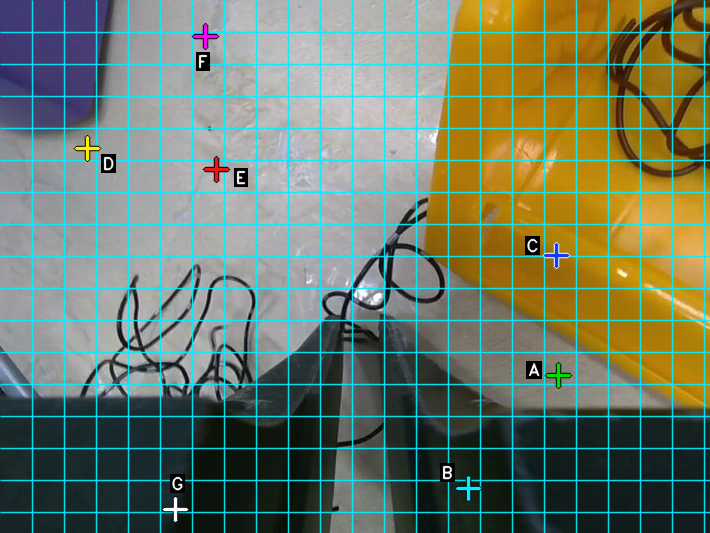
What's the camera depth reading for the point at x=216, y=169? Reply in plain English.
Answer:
From the lens, the point at x=216, y=169 is about 18.4 cm away.
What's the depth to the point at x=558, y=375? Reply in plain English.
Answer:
Measured from the camera, the point at x=558, y=375 is 13.2 cm away.
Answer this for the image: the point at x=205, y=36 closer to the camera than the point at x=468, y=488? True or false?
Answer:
false
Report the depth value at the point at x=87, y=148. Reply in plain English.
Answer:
The z-distance from the camera to the point at x=87, y=148 is 21.7 cm.
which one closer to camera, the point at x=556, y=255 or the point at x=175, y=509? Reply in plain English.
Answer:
Between the point at x=556, y=255 and the point at x=175, y=509, the one that comes first in depth is the point at x=175, y=509.
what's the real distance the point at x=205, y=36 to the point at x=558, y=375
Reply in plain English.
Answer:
Measured point to point, the point at x=205, y=36 and the point at x=558, y=375 are 19.4 cm apart.
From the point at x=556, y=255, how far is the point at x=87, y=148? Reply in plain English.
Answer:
In the real scene, the point at x=556, y=255 and the point at x=87, y=148 are separated by 22.6 cm, point to point.
